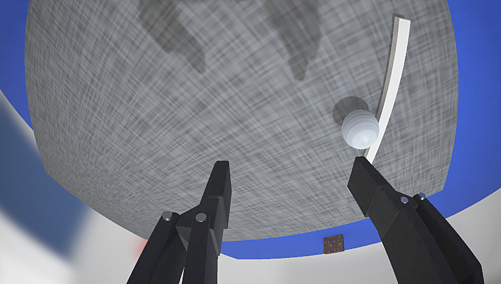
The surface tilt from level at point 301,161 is 0°.
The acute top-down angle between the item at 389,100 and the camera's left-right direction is 80°.
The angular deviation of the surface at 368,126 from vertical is 40°.
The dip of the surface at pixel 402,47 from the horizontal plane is 0°.
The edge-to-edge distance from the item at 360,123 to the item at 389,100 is 1 cm.
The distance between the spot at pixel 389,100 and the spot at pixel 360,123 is 5 cm.
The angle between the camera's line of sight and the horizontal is 44°.
